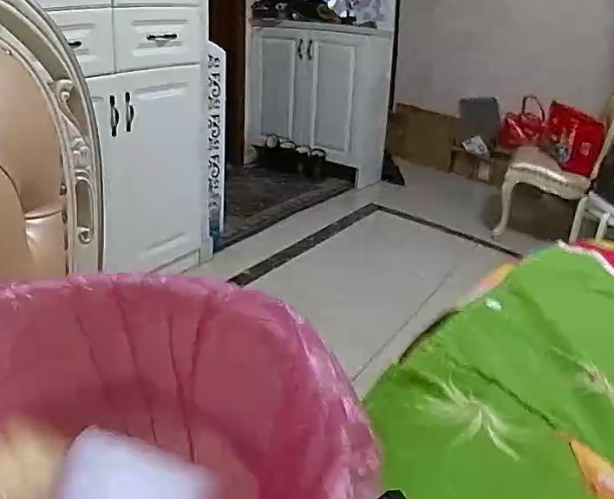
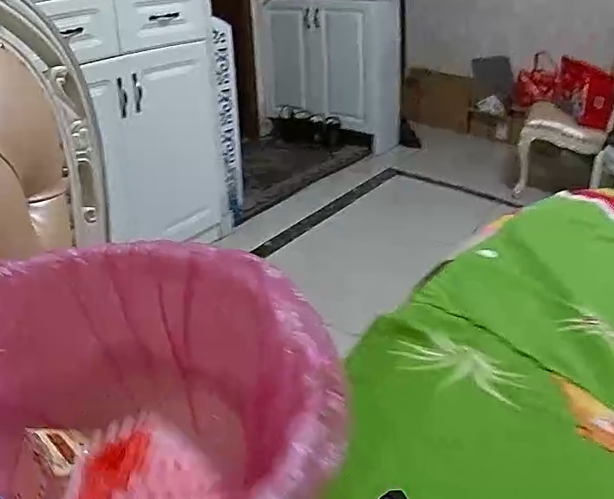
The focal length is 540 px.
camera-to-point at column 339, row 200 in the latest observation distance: 102.4 inches
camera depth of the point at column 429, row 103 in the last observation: 157.7 inches
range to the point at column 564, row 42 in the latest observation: 127.7 inches
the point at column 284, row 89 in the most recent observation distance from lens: 134.2 inches
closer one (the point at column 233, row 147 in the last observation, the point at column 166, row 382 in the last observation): The point at column 166, row 382 in the last observation
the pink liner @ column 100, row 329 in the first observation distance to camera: 11.6 inches
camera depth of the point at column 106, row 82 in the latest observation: 57.9 inches
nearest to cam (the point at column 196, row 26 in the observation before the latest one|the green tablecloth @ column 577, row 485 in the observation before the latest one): The green tablecloth @ column 577, row 485 in the observation before the latest one
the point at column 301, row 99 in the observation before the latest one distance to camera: 129.8 inches
